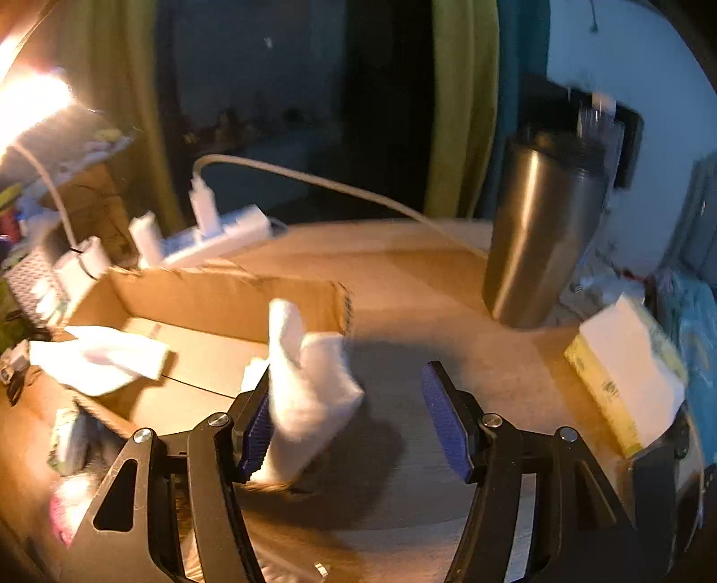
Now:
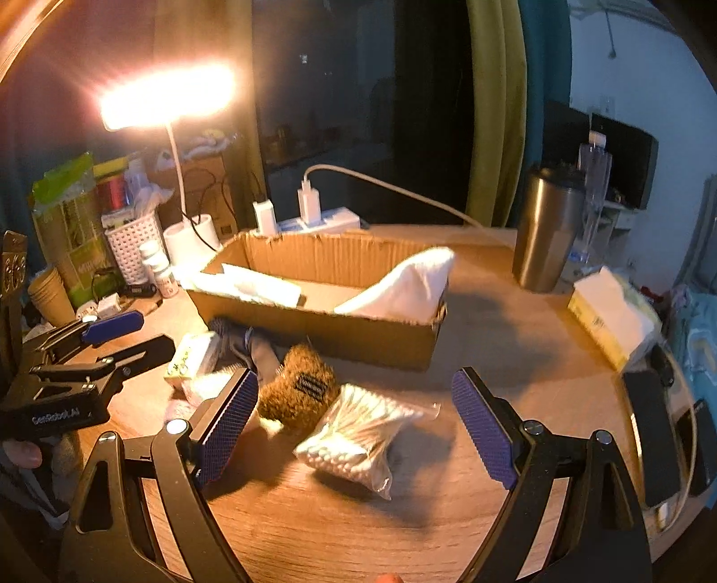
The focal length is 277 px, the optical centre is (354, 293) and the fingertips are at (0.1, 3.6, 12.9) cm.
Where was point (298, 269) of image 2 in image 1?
[170, 313]
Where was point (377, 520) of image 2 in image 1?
out of view
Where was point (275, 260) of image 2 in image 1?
[145, 303]
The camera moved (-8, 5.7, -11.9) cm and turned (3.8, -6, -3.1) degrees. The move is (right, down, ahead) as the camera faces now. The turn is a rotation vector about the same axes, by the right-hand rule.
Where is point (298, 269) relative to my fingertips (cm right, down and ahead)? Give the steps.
Same point in image 1: (170, 313)
Lens distortion: too large to triangulate
Depth ≈ 35.6 cm
Right of the camera = (x − centre x) × depth / focal length = (298 − 354) × 35.6 / 277 = -7.2 cm
Down from the camera = (y − centre y) × depth / focal length = (269 − 293) × 35.6 / 277 = -3.1 cm
Offset = (right, down, depth) − fingertips = (-7.2, -3.1, 35.6) − (0.1, 3.6, 12.9) = (-7.3, -6.7, 22.7) cm
Would the fingertips close on that exact spot? no
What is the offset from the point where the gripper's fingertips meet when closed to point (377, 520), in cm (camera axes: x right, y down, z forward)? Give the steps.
Same point in image 1: out of view, so can't triangulate
Depth ≈ 14.3 cm
Right of the camera ≈ 1.7 cm
Down from the camera ≈ 15.7 cm
Offset = (right, down, depth) − fingertips = (1.7, 15.7, 14.3) − (0.1, 3.6, 12.9) = (1.6, 12.1, 1.4) cm
Would the fingertips close on that exact spot? no
